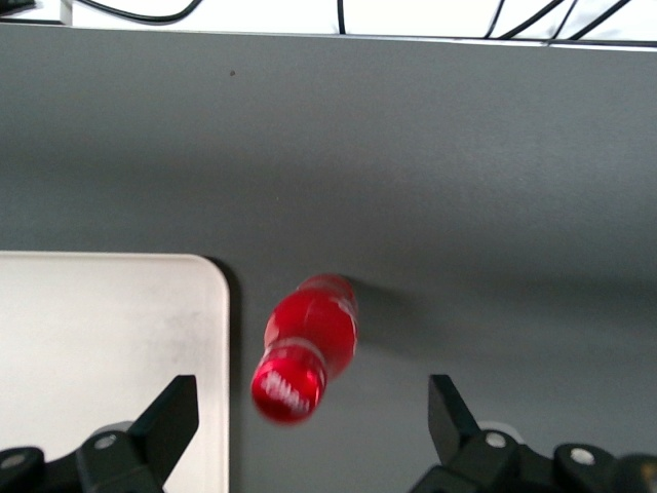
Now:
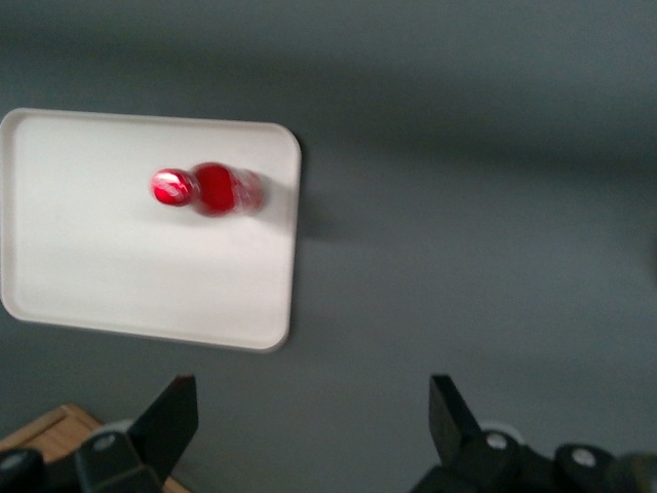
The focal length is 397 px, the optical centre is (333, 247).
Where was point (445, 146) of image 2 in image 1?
[444, 275]
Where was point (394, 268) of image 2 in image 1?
[387, 447]
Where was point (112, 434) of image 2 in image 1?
on the gripper
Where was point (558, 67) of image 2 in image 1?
[588, 163]
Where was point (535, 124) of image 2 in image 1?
[564, 240]
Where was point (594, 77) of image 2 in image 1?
[636, 175]
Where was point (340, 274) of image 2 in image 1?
[311, 460]
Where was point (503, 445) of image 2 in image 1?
on the gripper
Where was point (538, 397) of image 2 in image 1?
out of view
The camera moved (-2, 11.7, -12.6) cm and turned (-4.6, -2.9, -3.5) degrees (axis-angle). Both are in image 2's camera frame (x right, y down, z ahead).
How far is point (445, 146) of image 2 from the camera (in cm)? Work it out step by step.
In image 1: (444, 275)
Lens distortion: small
With the camera's turn undone = (444, 275) rotated by (4.6, 2.9, 3.5) degrees = (465, 251)
Parallax in y = 251 - 146 = 105 px
Pixels from centre = 251 - 247 = 4 px
Depth = (focal length * move down - pixels from centre * move ahead) / parallax = (397 * 11.7 - 4 * (-12.6)) / 105 = (4644.9 - (-50.4)) / 105 = 4695.3 / 105 = 44.7 cm
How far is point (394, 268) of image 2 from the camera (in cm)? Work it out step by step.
In image 1: (387, 447)
Lens distortion: small
With the camera's turn undone = (387, 447) rotated by (4.6, 2.9, 3.5) degrees = (394, 413)
Parallax in y = 413 - 268 = 145 px
Pixels from centre = 413 - 247 = 166 px
Depth = (focal length * move down - pixels from centre * move ahead) / parallax = (397 * 11.7 - 166 * (-12.6)) / 145 = (4644.9 - (-2091.6)) / 145 = 6736.5 / 145 = 46.5 cm
